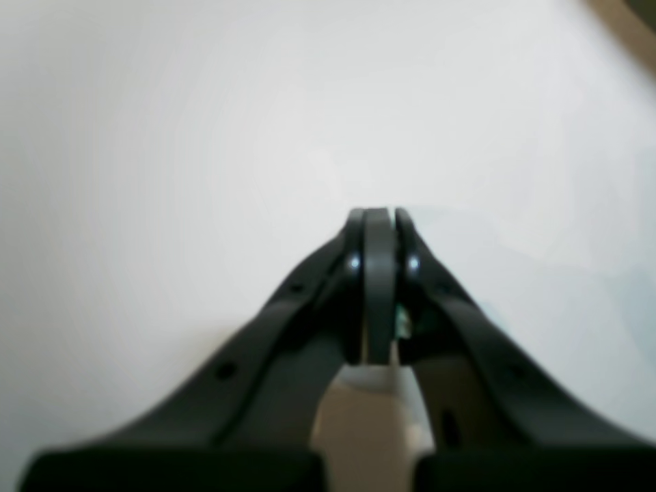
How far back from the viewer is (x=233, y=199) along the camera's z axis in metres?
0.148

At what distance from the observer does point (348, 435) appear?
0.490 ft

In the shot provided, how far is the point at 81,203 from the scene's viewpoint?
0.567 feet

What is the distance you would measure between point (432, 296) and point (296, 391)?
0.036 metres

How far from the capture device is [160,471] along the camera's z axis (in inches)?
1.60

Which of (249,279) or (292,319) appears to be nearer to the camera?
(292,319)

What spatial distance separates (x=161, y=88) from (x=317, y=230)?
0.079 m

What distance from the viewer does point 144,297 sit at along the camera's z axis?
0.171 meters

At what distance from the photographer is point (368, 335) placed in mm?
99

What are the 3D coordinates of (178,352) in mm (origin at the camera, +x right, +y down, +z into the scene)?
(-64, 46, 171)

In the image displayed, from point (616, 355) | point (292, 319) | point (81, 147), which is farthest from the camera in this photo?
point (81, 147)

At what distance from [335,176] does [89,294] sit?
0.421ft

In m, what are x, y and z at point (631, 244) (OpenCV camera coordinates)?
(0.104, 0.000, 0.114)

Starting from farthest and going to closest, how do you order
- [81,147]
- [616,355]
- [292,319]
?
[81,147]
[616,355]
[292,319]

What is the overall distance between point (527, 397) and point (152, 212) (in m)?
0.152

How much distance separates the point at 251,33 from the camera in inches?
5.30

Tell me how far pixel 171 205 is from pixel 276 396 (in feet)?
0.363

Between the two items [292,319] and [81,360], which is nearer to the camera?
[292,319]

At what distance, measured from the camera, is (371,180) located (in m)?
0.134

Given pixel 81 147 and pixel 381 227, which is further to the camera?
pixel 81 147

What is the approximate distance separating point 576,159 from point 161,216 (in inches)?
6.19

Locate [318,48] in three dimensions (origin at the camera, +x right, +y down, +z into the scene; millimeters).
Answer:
(-3, -68, 131)

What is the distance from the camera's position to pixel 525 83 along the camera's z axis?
0.118 meters
